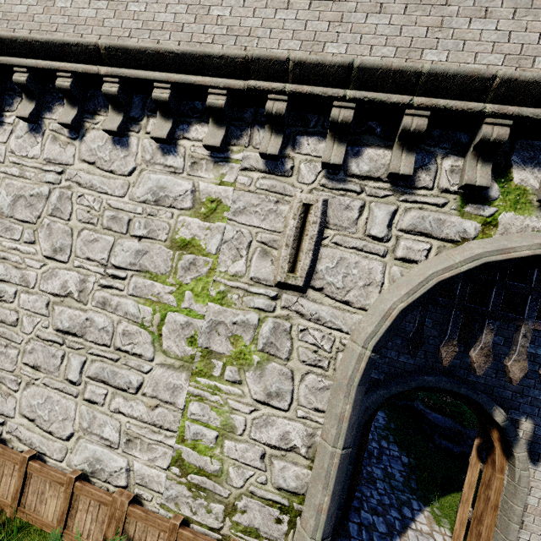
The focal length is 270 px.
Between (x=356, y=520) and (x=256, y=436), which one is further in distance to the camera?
(x=356, y=520)

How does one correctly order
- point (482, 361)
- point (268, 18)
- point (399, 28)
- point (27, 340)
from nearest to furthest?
point (399, 28) < point (268, 18) < point (482, 361) < point (27, 340)

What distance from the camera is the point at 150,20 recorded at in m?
4.45

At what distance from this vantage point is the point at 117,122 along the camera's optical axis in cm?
486

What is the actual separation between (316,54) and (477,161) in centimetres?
273

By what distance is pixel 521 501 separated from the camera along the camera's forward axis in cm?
554

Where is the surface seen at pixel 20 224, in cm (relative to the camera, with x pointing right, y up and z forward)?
(-496, 92, 538)

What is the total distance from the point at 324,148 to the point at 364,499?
8754mm

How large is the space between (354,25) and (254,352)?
5.02 meters

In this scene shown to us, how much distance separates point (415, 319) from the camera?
4.59 metres

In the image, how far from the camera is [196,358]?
455 cm

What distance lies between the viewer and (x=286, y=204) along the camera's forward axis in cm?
438

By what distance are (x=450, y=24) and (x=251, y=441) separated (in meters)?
6.61

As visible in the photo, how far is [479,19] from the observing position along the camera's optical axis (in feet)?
11.5

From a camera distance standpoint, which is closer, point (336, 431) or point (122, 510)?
point (336, 431)

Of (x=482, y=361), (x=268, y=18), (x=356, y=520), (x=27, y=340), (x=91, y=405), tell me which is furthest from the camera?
(x=356, y=520)

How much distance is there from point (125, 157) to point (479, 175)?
5.76 m

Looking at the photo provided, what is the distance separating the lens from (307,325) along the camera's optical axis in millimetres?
4242

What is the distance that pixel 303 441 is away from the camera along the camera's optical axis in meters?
4.18

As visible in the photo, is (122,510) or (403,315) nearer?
(403,315)

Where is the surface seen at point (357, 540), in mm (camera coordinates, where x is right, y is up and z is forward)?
(1921, -5987, 5996)

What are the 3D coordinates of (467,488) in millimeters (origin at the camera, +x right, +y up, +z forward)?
(4714, -5221, 6488)

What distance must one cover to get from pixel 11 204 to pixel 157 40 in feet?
14.0
